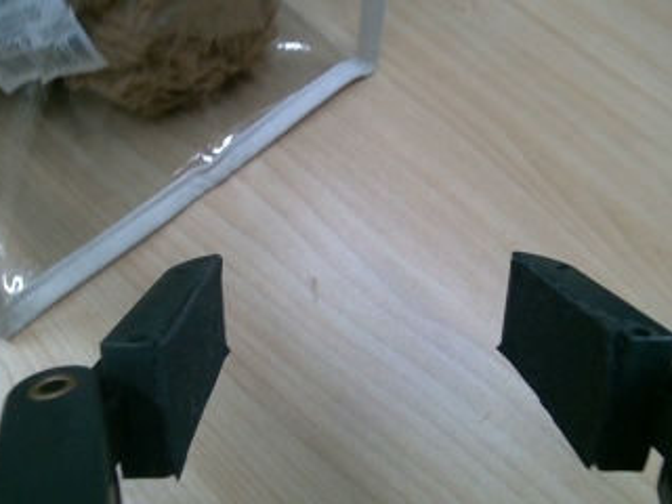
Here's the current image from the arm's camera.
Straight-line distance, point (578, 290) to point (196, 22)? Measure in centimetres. 16.8 cm
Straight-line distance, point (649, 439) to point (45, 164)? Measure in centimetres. 20.9 cm
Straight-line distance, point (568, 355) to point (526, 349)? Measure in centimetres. 1.2 cm
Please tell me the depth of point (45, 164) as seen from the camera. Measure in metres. 0.180 m
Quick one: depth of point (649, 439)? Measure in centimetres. 6.9 cm
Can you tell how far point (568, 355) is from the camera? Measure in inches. 3.0 in
